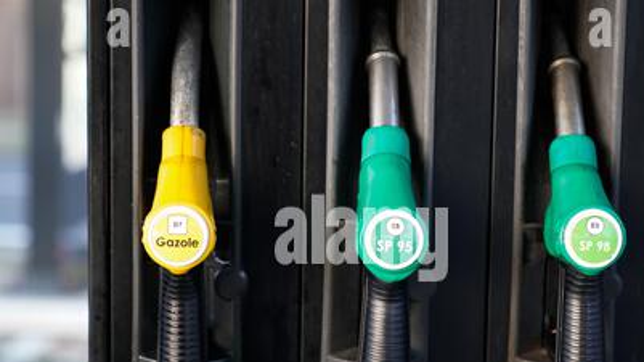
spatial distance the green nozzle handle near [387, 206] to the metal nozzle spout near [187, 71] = 0.26 m
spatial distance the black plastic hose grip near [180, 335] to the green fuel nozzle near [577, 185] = 0.41 m
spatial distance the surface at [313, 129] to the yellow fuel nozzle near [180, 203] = 0.19 m
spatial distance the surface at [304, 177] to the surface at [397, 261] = 0.19 m
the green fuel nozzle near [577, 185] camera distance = 1.35 m
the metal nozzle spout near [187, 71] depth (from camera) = 1.39 m
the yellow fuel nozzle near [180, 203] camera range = 1.30 m
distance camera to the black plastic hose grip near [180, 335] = 1.35 m
